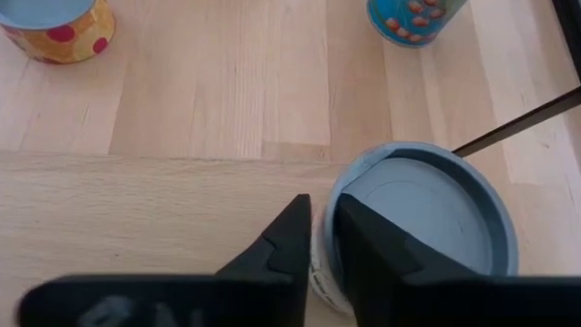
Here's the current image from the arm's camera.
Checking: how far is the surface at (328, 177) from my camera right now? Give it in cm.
approx. 16.3 centimeters

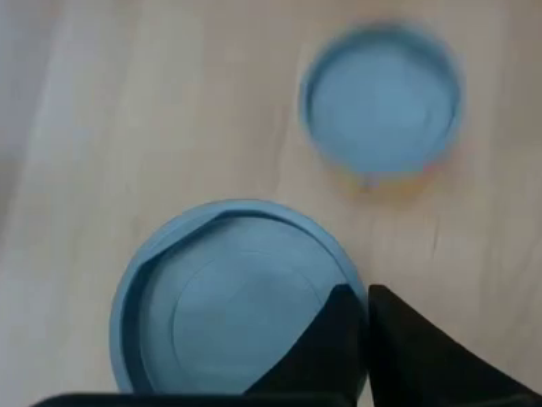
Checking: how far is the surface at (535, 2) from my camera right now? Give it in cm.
approx. 20.6 centimeters

